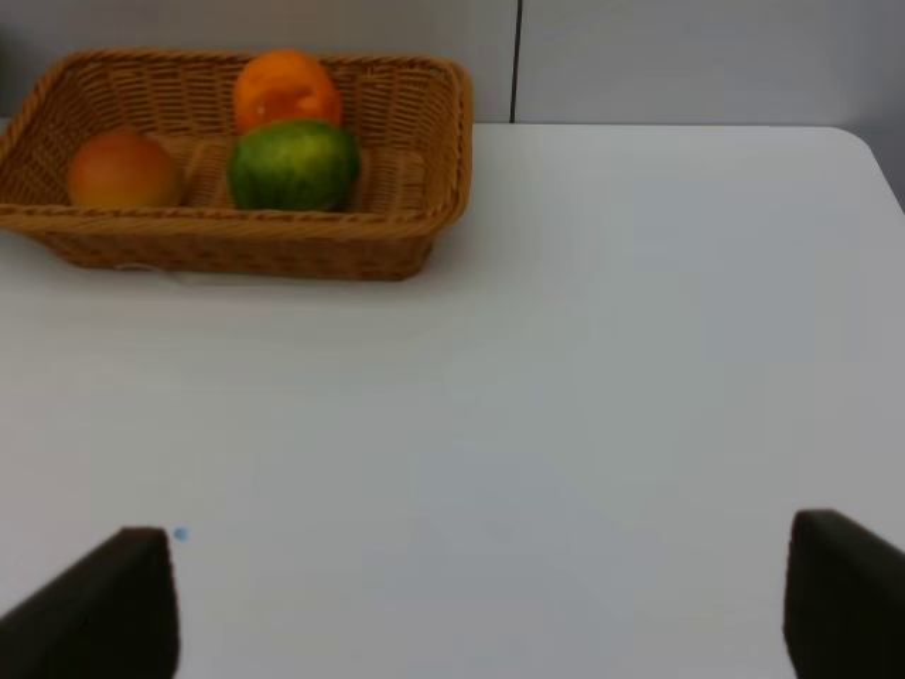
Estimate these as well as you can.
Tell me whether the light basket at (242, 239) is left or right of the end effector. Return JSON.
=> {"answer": "left"}
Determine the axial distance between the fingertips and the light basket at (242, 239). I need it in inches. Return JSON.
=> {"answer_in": 14.7}
